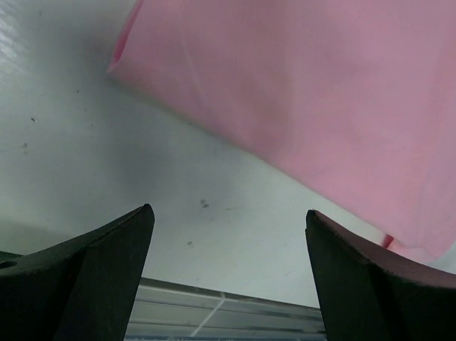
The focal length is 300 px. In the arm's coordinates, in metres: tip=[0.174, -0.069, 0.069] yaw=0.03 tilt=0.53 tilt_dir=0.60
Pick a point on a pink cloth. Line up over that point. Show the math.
Pink cloth: pixel (352, 92)
Where the gripper would land: (190, 158)
Offset right in the image ≈ 0.127 m
Offset up in the image ≈ 0.028 m
Image right, in the arm's axes = (cos(yaw), sin(yaw)) = (cos(0.03), sin(0.03)) = (1.000, 0.030)
Image up, in the arm's axes = (-sin(yaw), cos(yaw)) = (-0.030, 1.000)
Move = offset right × image right + offset up × image up = 0.127 × (1.000, 0.030) + 0.028 × (-0.030, 1.000) = (0.126, 0.032) m
Goal = tip + move = (0.174, -0.069) + (0.126, 0.032) = (0.300, -0.037) m
Distance to move = √(0.126² + 0.032²) = 0.130 m
Lined up already (within 0.02 m)? 0.130 ≥ 0.02, so no
